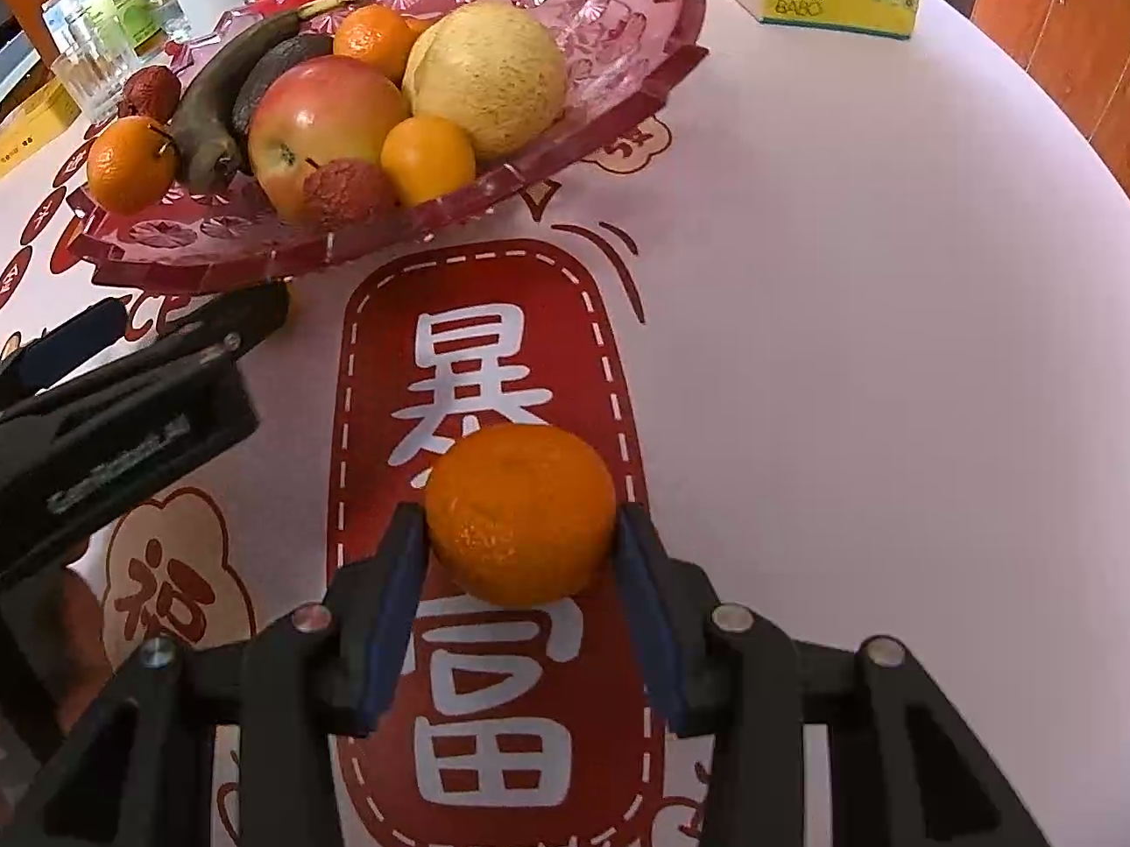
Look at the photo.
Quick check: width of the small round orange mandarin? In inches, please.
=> ~1.6 inches
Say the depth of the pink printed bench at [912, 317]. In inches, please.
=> ~6.3 inches
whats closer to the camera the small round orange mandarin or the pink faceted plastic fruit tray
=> the small round orange mandarin
